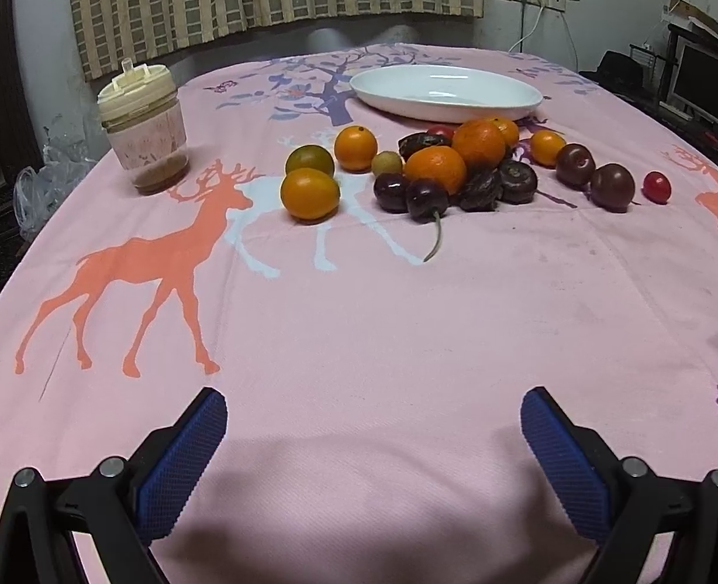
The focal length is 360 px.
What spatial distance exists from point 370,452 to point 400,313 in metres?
0.075

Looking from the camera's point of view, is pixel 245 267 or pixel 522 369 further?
pixel 245 267

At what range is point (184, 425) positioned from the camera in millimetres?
85

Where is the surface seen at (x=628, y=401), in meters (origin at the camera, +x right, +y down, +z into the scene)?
(0.128, 0.052, 0.131)

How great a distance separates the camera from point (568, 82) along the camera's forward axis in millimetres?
536

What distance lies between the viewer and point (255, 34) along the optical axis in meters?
0.963

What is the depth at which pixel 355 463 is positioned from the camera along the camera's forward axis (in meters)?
0.130

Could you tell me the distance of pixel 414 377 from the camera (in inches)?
6.20

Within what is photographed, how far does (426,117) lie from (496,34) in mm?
1131

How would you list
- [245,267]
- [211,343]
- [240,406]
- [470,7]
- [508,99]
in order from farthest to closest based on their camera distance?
[470,7]
[508,99]
[245,267]
[211,343]
[240,406]

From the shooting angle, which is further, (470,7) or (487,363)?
(470,7)

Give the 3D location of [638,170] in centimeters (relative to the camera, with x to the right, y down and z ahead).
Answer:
(31.3, -13.7, 29.7)

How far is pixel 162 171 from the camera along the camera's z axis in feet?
0.996

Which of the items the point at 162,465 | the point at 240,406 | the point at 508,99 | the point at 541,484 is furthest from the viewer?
the point at 508,99

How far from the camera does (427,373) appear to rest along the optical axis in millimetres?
158

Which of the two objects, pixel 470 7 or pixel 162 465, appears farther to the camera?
pixel 470 7

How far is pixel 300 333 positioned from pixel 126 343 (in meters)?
0.108

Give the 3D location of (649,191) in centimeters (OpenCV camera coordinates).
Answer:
(28.1, -9.8, 25.6)

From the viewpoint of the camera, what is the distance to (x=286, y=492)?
122mm

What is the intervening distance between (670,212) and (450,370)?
28.6 cm

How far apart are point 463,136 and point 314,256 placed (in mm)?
146

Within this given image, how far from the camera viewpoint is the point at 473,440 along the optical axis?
13.2cm

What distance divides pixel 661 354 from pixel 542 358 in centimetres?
7.8
